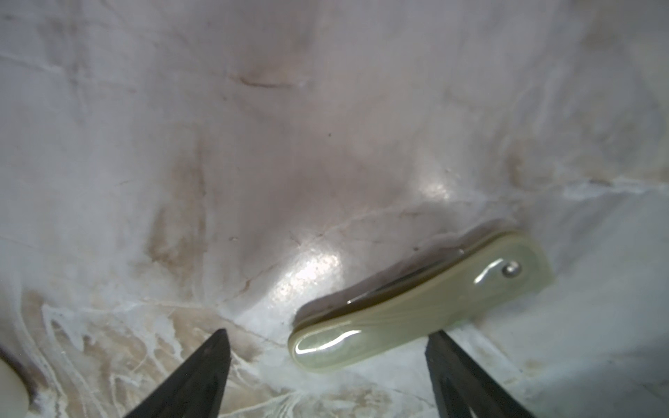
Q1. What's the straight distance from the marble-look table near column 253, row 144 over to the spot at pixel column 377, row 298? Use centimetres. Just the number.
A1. 7.0

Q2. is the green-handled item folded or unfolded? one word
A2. folded

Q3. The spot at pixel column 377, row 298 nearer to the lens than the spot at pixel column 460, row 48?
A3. No.

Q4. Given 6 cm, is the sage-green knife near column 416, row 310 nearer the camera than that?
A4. No.

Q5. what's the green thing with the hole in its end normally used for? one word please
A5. cutting

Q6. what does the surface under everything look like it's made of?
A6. polished marble or similar stone

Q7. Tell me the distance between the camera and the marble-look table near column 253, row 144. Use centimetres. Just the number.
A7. 7.8

